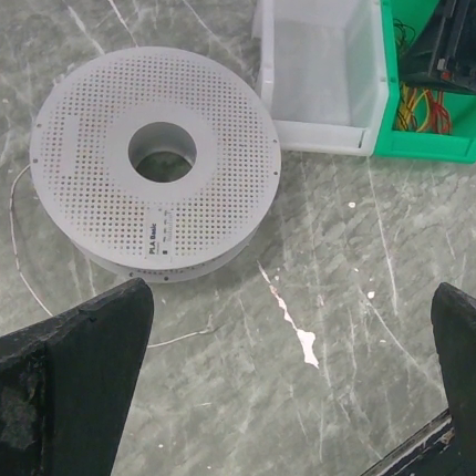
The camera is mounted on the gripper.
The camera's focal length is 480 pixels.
The way the white perforated spool must go, vertically in the frame, to land at the translucent white plastic bin seen at 322,89 is up.
direction to move the white perforated spool to reach the translucent white plastic bin seen at 322,89, left or right: right
